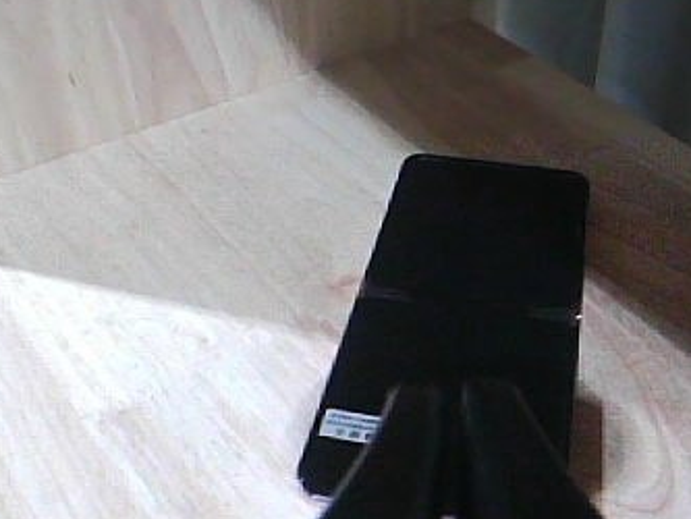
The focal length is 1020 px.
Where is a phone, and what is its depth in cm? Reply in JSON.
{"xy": [472, 293], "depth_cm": 35.1}
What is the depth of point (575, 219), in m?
0.387
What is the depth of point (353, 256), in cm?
37.7
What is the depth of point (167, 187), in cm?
40.8
